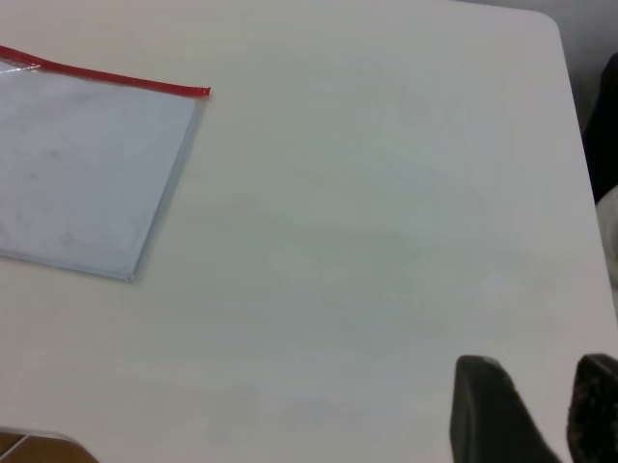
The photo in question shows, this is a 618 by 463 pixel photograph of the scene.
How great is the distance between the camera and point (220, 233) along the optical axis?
540mm

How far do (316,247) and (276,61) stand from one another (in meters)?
0.245

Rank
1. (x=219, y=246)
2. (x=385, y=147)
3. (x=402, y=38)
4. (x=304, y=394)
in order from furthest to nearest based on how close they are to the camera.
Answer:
(x=402, y=38), (x=385, y=147), (x=219, y=246), (x=304, y=394)

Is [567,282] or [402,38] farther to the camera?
[402,38]

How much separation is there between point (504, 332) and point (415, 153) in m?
0.202

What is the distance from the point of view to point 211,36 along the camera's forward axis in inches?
26.64

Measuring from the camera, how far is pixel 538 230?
56.5 centimetres

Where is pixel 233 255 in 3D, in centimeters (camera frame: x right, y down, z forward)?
(-6.4, 1.7, 53.0)

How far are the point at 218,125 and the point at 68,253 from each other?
197mm

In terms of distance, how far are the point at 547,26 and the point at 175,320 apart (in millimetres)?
571

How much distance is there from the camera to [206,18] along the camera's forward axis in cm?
69.2

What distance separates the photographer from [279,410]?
460 millimetres

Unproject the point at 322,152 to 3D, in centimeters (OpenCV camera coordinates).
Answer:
(1.9, -8.6, 59.8)

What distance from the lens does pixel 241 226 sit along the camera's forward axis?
1.792 feet

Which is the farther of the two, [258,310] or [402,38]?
[402,38]

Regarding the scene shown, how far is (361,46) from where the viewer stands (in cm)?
68.4

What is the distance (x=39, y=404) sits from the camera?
0.451m

